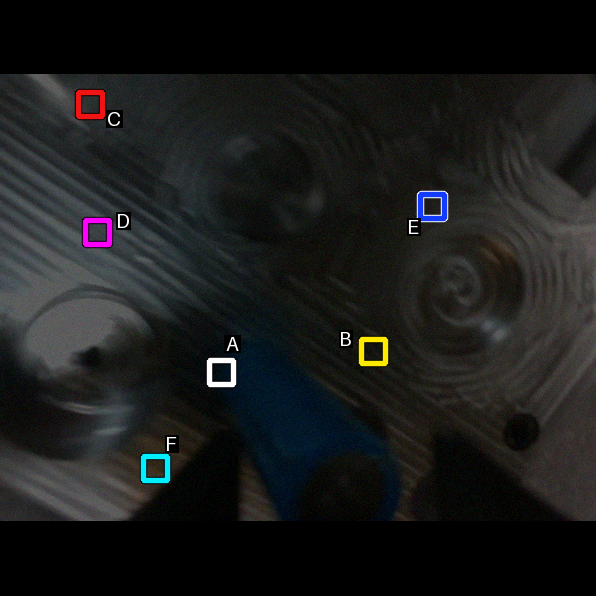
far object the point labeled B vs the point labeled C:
The point labeled B.
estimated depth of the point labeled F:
13 centimeters.
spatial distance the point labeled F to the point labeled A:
3 centimeters.
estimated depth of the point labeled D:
12 centimeters.
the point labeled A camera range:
13 centimeters.
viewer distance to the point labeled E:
14 centimeters.
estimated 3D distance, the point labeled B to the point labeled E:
4 centimeters.
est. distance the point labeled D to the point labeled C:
3 centimeters.
